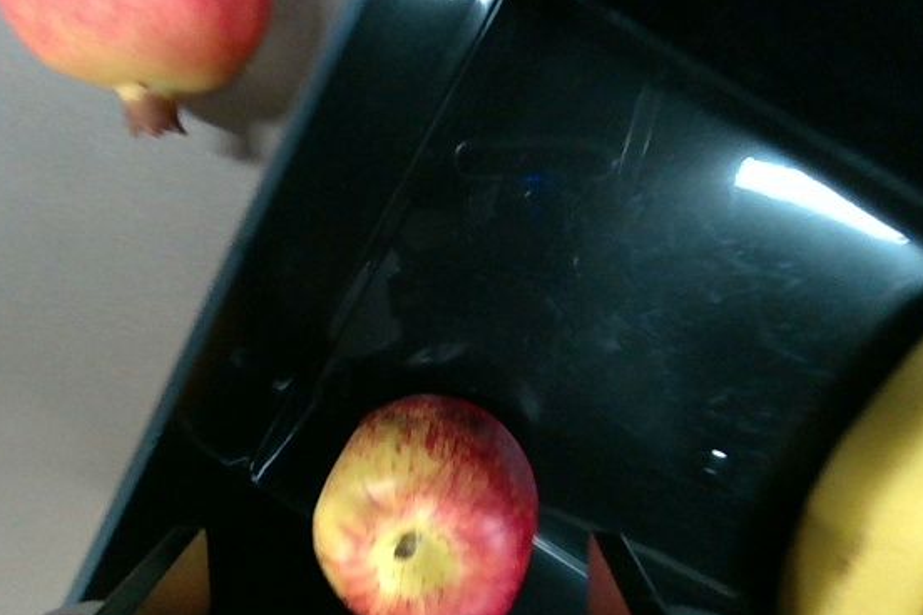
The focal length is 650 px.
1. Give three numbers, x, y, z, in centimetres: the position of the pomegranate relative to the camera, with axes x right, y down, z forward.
[-7.6, -8.2, 16.7]
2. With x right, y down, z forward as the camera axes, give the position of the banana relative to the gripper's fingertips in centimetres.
[14.3, 0.9, 2.9]
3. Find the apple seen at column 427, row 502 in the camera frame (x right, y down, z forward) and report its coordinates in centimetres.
[-0.3, 5.2, 18.5]
